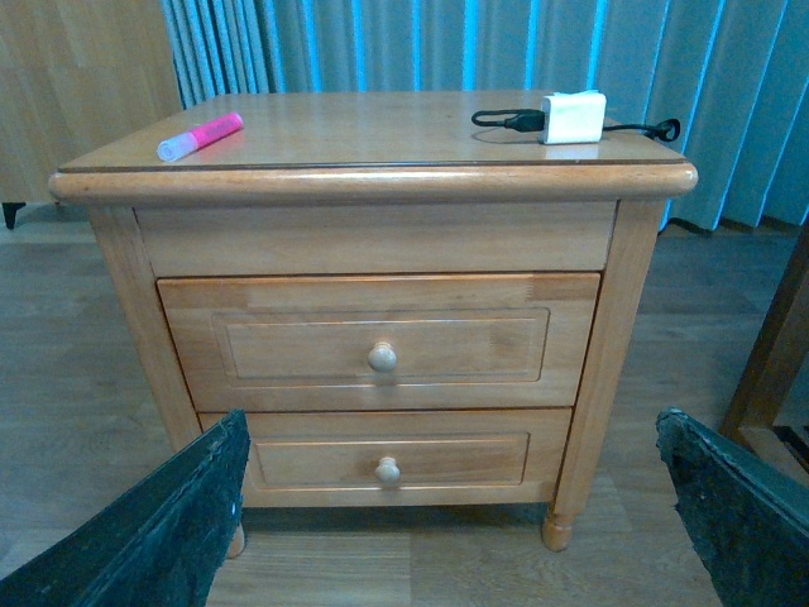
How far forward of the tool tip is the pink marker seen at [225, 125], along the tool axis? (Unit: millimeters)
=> 396 millimeters
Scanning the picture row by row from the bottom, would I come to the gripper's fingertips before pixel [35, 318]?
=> yep
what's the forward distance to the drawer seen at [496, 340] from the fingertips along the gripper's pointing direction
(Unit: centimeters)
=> 29.9 centimeters
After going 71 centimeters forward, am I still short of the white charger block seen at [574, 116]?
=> nope
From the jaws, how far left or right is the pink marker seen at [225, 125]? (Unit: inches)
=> left 6.7 inches
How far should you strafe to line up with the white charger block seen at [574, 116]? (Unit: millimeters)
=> right 128 millimeters
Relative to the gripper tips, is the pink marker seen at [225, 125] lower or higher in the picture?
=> higher
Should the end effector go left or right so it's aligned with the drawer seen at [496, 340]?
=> right
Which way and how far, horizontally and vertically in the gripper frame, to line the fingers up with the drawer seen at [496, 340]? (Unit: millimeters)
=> right 72 millimeters, down 179 millimeters
